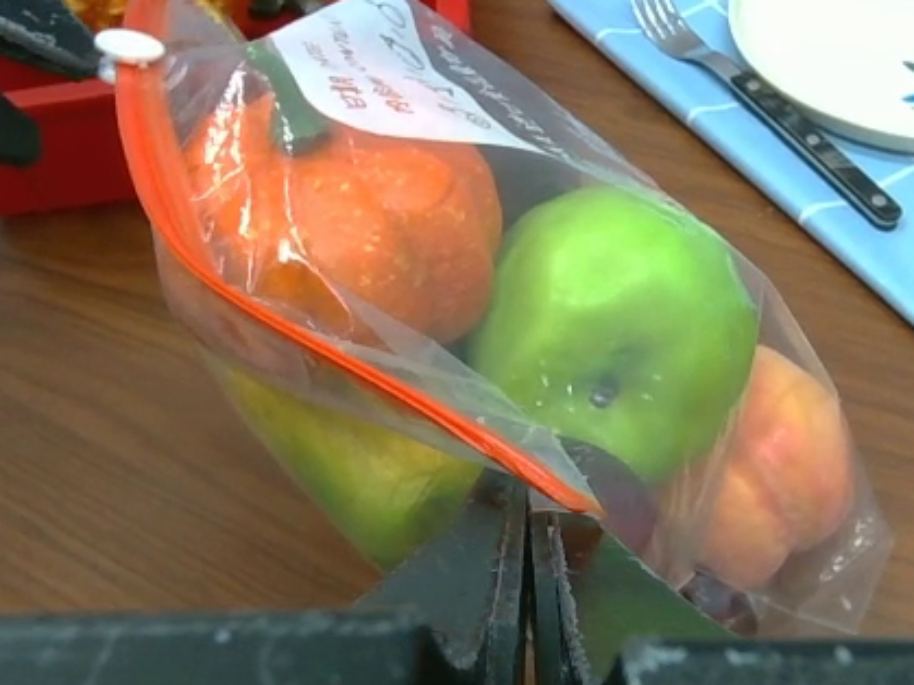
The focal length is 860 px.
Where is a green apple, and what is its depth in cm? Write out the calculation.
Position in the image: (618, 328)
Edge pixels: (501, 256), (741, 388)
Size in pixels = √((741 − 501)² + (388 − 256)²) = 274 px
Real size ≈ 6.1 cm
Distance = focal length × real size / size in pixels = 860 × 6.1 / 274 = 19.1 cm
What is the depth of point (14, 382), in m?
0.390
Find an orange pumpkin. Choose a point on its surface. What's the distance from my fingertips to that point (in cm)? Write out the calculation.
Where the fingertips would meet: at (528, 472), depth ≈ 14.9 cm
Orange pumpkin: at (376, 219), depth ≈ 16.8 cm
Forward = object depth − fingertip depth = 16.8 − 14.9 = 1.9 cm
Right of the fingertips ≈ -3.0 cm
Down from the fingertips ≈ -4.7 cm
Straight-line distance = √(forward² + right² + down²) = √(1.9² + (-3.0)² + (-4.7)²) = 5.9 cm
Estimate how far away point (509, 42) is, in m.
0.490
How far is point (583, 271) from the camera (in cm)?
18.0
